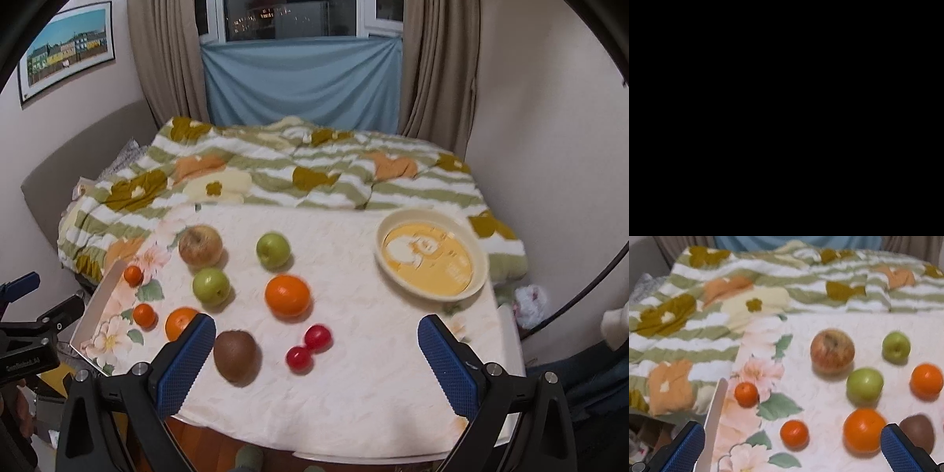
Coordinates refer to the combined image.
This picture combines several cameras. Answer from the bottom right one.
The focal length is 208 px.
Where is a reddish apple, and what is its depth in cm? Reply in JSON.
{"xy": [832, 350], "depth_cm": 30.1}
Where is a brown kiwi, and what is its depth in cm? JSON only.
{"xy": [918, 430], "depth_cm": 21.7}
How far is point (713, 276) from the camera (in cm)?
92.0
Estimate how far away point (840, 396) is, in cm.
31.2
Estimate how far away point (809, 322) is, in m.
0.44
